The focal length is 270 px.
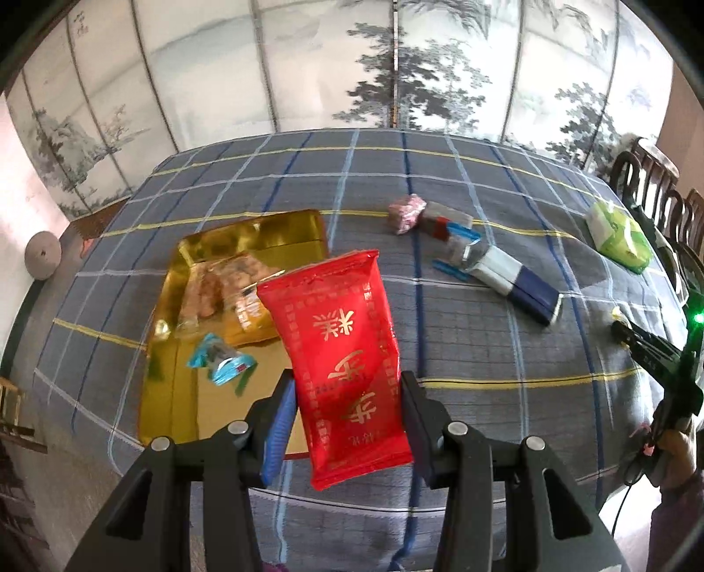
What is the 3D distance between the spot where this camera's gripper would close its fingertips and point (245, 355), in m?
0.136

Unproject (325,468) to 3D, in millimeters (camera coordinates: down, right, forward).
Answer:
(72, -10, 103)

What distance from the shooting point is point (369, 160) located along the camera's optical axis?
1.414 ft

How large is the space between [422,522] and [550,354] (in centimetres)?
20.4

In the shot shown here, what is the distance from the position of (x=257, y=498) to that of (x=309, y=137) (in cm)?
63.1

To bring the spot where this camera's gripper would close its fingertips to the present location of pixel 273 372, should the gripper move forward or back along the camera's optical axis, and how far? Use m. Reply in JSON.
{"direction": "forward", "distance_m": 0.102}

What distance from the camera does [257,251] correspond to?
31.1cm

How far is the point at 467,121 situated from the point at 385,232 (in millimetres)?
942

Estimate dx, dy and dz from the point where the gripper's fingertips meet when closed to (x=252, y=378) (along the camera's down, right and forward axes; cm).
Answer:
(3.3, -8.6, 9.9)

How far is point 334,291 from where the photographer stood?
0.107 m

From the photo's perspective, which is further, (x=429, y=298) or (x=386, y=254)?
(x=386, y=254)

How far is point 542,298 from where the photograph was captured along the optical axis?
0.241 meters

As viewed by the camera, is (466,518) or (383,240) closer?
(466,518)

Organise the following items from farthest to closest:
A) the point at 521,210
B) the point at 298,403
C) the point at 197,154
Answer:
1. the point at 197,154
2. the point at 521,210
3. the point at 298,403

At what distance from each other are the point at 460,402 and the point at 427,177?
1.146ft

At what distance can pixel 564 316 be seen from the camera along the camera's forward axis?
0.789ft

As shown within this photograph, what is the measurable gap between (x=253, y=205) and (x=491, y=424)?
1.345 ft

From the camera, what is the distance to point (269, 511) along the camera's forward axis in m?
0.161

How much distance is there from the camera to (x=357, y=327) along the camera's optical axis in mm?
107

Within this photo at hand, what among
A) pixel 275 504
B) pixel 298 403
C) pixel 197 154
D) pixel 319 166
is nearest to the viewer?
pixel 298 403

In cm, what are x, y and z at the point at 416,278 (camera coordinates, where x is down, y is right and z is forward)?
(-2.8, 7.4, 28.1)

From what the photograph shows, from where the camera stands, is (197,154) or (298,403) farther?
(197,154)

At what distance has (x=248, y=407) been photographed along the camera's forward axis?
21.5 cm

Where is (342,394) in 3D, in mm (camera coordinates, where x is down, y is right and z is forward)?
(37, -2, 106)

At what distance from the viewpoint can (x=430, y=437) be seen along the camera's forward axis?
0.073 meters

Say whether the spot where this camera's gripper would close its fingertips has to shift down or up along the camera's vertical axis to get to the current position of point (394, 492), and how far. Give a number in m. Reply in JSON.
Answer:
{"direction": "down", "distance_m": 0.109}

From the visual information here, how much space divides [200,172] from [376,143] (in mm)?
377
